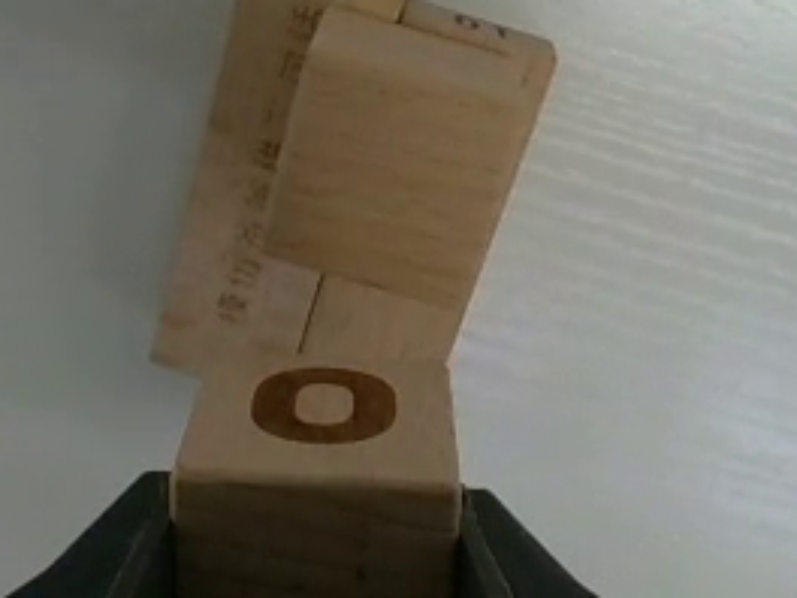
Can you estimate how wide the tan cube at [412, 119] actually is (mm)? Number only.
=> 29
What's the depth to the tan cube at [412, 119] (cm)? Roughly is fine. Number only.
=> 15
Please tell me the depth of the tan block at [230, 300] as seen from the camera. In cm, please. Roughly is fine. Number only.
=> 20
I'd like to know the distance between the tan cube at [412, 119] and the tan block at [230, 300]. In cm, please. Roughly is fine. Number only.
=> 6
